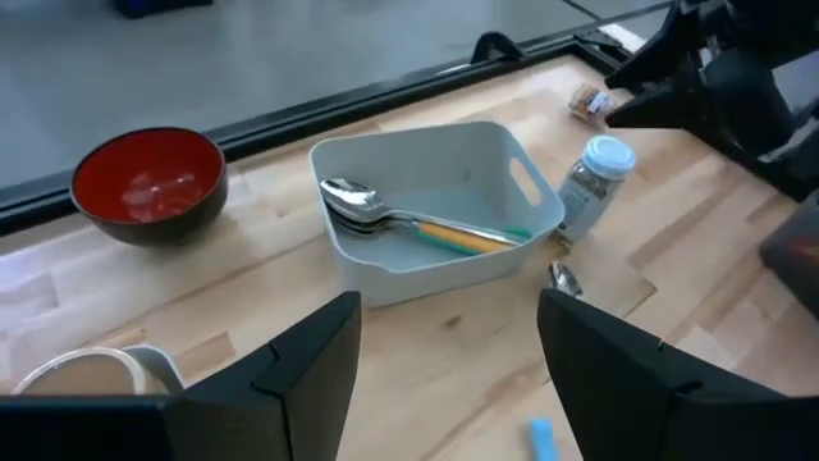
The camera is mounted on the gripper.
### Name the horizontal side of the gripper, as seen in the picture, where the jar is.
Right

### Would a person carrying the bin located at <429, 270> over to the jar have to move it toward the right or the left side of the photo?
Right

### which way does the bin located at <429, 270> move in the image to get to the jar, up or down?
Up

